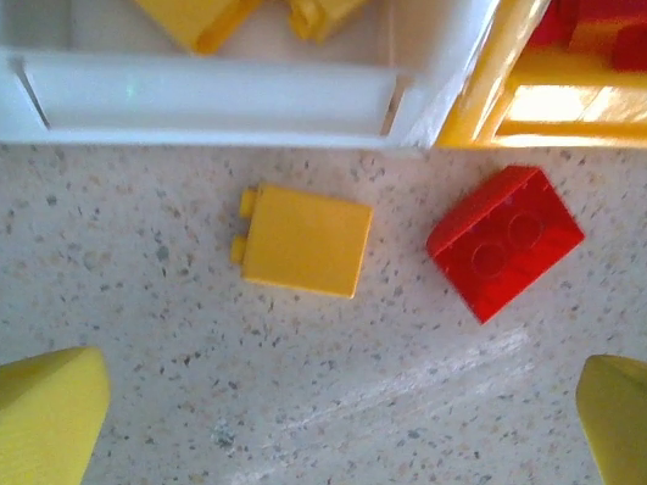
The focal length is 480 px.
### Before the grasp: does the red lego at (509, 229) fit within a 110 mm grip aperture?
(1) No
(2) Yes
2

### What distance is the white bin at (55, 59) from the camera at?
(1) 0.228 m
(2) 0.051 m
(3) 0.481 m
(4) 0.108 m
4

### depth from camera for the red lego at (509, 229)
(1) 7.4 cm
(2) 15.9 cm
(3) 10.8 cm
2

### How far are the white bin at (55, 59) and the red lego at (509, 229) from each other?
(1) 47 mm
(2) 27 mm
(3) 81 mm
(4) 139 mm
4

